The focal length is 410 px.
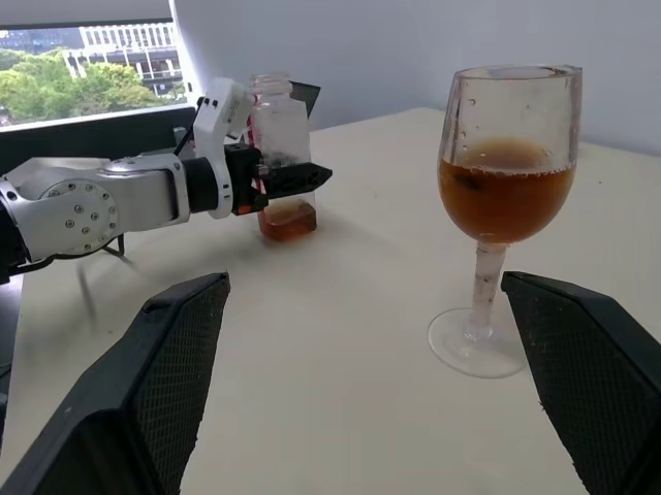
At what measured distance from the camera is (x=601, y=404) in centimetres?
6.7

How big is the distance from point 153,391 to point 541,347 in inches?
3.02

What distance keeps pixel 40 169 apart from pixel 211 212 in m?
0.131

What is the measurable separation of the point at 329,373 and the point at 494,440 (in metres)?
0.098

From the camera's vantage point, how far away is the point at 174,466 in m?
0.068

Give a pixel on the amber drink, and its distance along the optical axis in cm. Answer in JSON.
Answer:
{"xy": [504, 194], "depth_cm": 19.5}

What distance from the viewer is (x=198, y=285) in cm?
8.5

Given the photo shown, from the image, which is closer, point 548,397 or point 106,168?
point 548,397

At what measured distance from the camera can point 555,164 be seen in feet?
0.625

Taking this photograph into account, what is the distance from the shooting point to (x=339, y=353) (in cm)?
27.0

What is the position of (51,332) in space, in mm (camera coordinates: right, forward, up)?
(-202, 298, -61)

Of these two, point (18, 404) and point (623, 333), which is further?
point (18, 404)

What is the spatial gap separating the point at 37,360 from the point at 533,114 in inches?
13.14

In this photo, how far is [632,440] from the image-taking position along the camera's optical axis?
6.1cm

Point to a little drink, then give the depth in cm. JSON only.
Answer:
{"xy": [287, 220], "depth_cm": 41.0}

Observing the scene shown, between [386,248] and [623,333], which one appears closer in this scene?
[623,333]

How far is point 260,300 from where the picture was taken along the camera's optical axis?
321 mm

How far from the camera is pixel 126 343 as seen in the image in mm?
65

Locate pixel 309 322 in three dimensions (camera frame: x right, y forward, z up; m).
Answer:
(-0.012, 0.298, -0.053)
